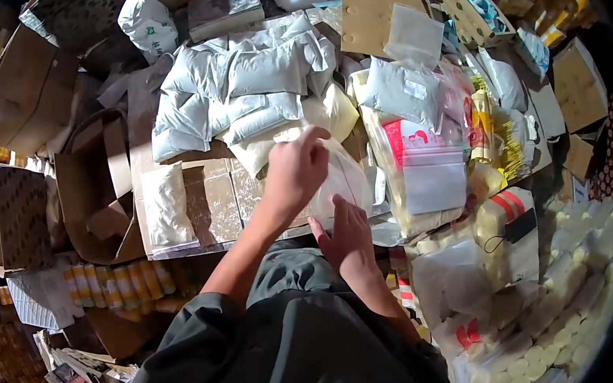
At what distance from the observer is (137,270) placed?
3.180 feet

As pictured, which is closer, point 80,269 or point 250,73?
point 250,73

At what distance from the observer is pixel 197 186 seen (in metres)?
0.803

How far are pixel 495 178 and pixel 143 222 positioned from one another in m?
1.383

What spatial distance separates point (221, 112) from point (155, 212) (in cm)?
42.1

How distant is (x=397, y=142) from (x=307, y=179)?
0.504m

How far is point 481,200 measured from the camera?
739 mm

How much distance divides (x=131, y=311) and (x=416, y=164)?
4.579ft

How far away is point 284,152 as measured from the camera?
284 millimetres

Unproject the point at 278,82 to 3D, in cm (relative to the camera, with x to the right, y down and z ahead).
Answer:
(-7.8, -32.8, 67.7)

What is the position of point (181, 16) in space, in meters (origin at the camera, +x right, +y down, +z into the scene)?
(-0.608, -0.889, 0.872)

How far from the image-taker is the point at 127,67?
108.5 cm

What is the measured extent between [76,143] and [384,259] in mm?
1739

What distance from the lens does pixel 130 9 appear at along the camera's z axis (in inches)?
21.37

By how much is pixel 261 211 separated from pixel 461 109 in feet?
2.318

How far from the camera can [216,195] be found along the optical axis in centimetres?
81.0

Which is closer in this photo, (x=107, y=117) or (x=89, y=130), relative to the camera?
(x=89, y=130)

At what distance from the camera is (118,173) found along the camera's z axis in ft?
2.673

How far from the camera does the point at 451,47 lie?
0.759 m

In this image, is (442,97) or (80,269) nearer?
(442,97)

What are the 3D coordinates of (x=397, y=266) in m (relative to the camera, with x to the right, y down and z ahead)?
(0.487, 0.396, 1.184)
